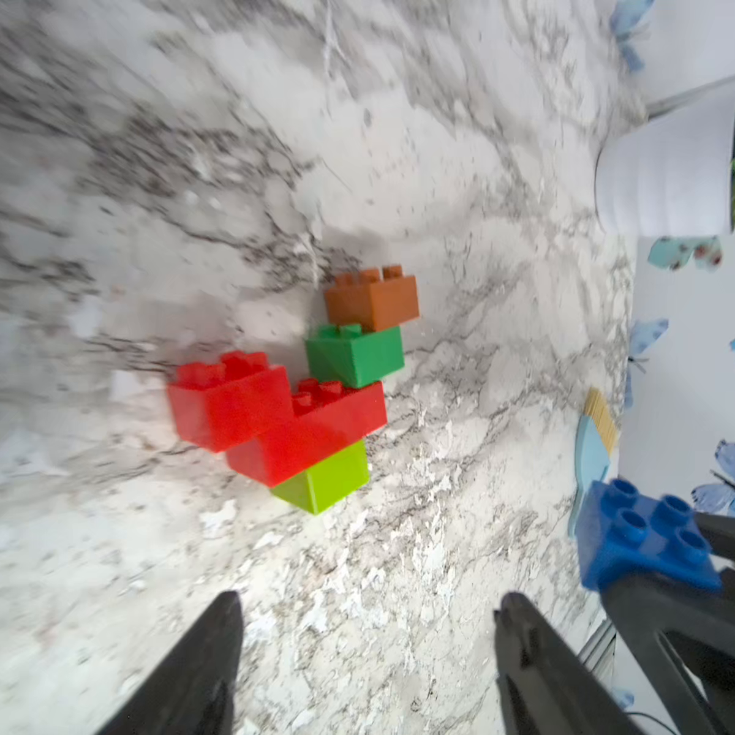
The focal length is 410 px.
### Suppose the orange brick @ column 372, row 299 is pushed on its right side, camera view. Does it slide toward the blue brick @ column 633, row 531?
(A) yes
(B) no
B

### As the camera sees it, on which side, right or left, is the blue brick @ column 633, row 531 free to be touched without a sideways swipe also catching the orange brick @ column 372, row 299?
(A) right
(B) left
A

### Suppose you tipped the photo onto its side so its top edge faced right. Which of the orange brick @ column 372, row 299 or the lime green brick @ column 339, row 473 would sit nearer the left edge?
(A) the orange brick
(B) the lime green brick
B

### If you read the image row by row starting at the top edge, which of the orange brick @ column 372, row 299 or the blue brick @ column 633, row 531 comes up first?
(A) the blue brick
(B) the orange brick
B

